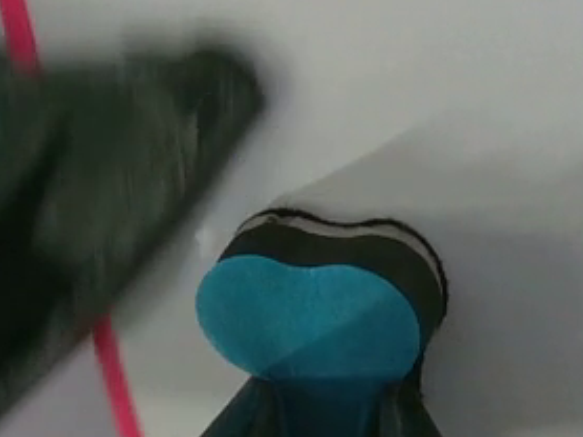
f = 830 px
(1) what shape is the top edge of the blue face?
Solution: It's two rounded lobes with a shallow dip between them.
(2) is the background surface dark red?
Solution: No, it's a pale grey-white.
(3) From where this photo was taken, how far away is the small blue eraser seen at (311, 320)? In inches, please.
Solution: Approximately 4.9 inches.
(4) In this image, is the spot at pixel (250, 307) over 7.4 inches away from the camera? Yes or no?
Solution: No.
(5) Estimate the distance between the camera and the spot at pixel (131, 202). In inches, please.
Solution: Approximately 5.6 inches.
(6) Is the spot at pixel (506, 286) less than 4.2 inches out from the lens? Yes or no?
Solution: No.
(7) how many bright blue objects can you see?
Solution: There is one bright blue object.
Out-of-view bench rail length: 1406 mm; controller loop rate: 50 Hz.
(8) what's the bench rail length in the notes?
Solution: 1406 mm
